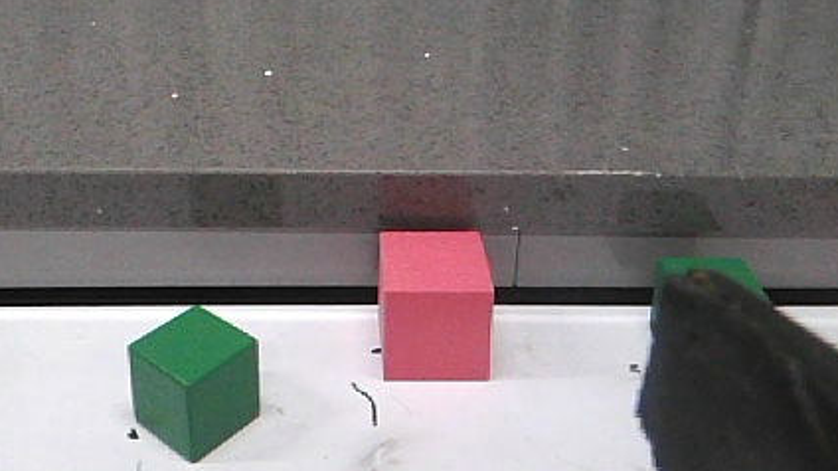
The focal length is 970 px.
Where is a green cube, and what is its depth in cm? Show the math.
Pixel: (196, 365)
Opposite edges: (138, 421), (251, 338)
Span in pixels = sqrt((251 - 138)^2 + (421 - 338)^2) = 140 px
Actual span ≈ 7.4 cm
Distance = focal length * actual span / span in pixels = 970 * 7.4 / 140 = 51.3 cm
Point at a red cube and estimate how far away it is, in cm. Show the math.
Pixel: (433, 272)
Opposite edges: (436, 232), (436, 378)
Span in pixels = 378 - 232 = 146 px
Actual span ≈ 8.1 cm
Distance = focal length * actual span / span in pixels = 970 * 8.1 / 146 = 53.8 cm
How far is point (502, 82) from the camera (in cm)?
68.7
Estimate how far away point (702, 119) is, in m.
0.629
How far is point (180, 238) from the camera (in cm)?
59.1
